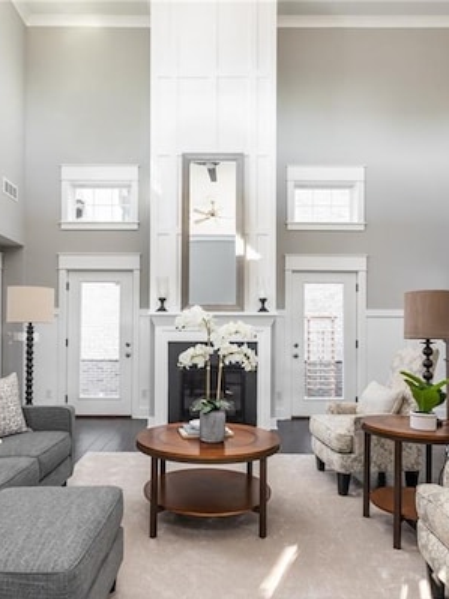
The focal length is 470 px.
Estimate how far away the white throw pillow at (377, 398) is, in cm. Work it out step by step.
Endpoints: (359, 398), (403, 398)
Real size ≈ 33.2 cm
Size in pixels = 403 − 359 = 44 px
Distance from the camera = focal length × real size / size in pixels = 470 × 33.2 / 44 = 354.6 cm
